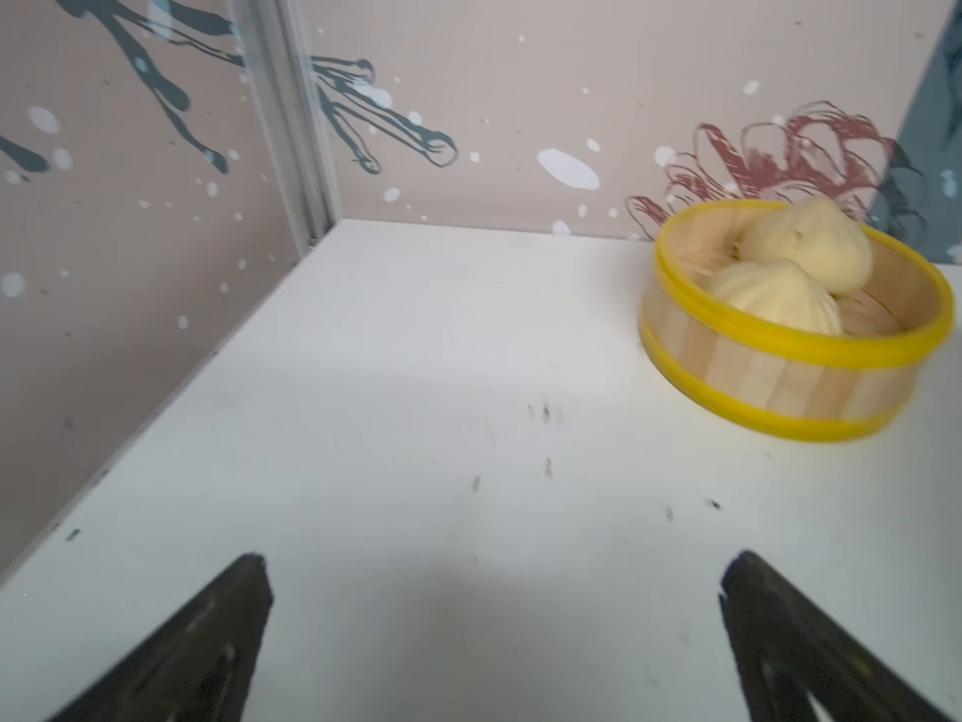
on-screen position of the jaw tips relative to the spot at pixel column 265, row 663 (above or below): Above
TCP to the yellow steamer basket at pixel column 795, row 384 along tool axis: 14.0 cm
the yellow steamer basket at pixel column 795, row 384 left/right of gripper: Right
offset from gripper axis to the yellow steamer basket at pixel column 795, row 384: Right 16.0 cm and down 5.5 cm
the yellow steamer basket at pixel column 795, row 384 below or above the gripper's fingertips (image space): Above
